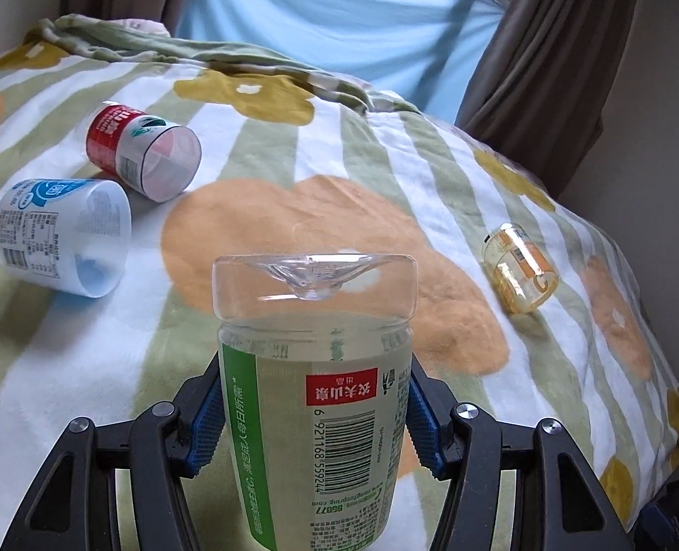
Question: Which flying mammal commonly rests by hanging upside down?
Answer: The bat commonly rests by hanging upside down.

Question: Which has the larger distance to the camera, the flowered striped blanket at (x=367, y=158) or the red-label cup at (x=143, y=150)? Reply in plain English.
Answer: Looks like the flowered striped blanket.

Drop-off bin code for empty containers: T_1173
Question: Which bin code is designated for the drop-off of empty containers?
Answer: The designated bin code for empty containers is T_1173.

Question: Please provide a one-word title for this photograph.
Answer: Containers

Question: Of the two, the surface at (x=378, y=416) and the yellow cup at (x=521, y=272), which one is farther back? Reply in plain English.
Answer: The yellow cup at (x=521, y=272) is deeper.

Question: Depth comparison between the blue-label cup at (x=63, y=235) and the surface at (x=369, y=154): which is farther? Reply in plain English.
Answer: The surface at (x=369, y=154) is farther.

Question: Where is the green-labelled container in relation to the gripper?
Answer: The green-labelled container is between the jaws of the gripper.

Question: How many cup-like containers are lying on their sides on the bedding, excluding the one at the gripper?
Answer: Three containers.

Question: Camera-to-surface at (x=310, y=457) range? Measure in centimeters. Reply in plain English.
Answer: Approximately 7 centimetres.

